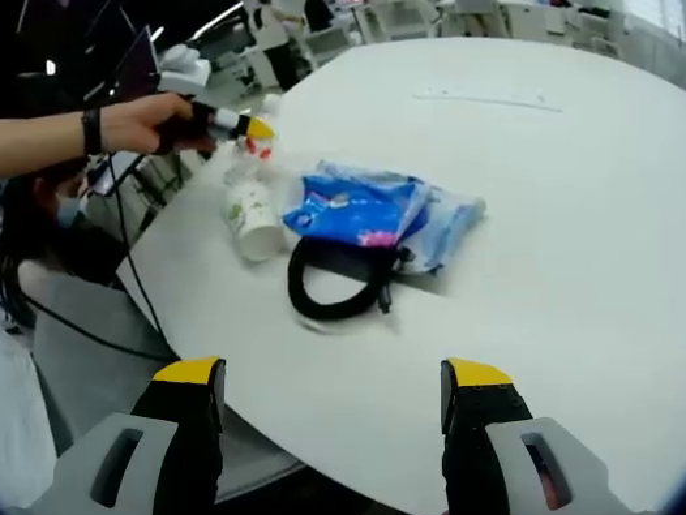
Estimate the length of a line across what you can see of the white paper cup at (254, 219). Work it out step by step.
Actual span ≈ 5.4 cm
Endpoints: (231, 228), (274, 213)
Apparent span = √((274 − 231)² + (228 − 213)²) = 46 px
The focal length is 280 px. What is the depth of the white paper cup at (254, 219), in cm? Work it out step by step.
Depth = focal length × actual span / apparent span = 280 × 5.4 / 46 = 32.9 cm
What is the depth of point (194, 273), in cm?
37.0
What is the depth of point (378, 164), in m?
0.379
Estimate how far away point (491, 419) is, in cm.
5.7
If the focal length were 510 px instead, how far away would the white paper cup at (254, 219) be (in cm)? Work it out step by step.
Depth = focal length × actual span / apparent span = 510 × 5.4 / 46 = 59.9 cm
